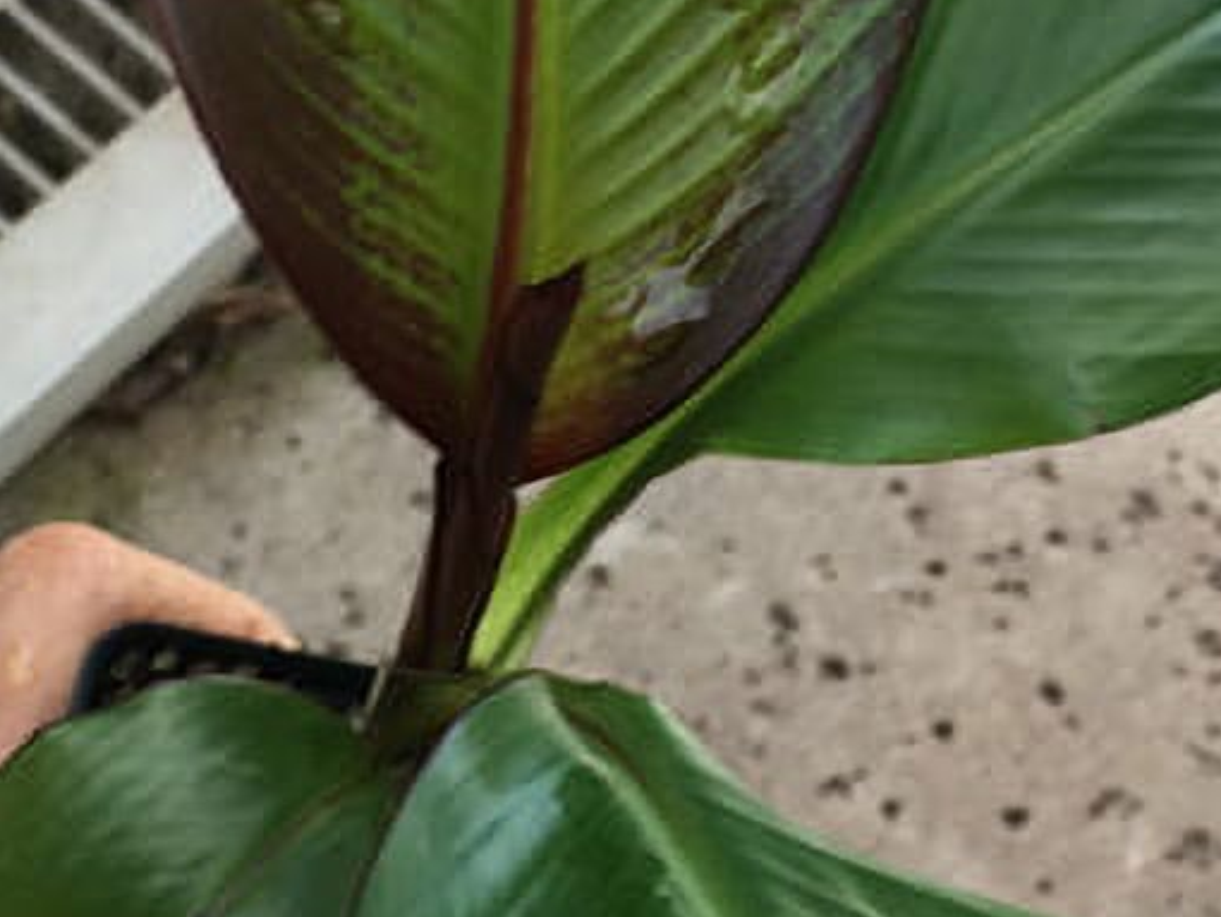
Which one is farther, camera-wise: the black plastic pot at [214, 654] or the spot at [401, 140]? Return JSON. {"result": "black plastic pot at [214, 654]"}
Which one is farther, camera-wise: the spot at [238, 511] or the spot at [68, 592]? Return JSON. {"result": "spot at [238, 511]"}
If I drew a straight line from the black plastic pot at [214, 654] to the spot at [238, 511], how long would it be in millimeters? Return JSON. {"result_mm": 605}
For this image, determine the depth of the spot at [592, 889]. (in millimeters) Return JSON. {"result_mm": 634}
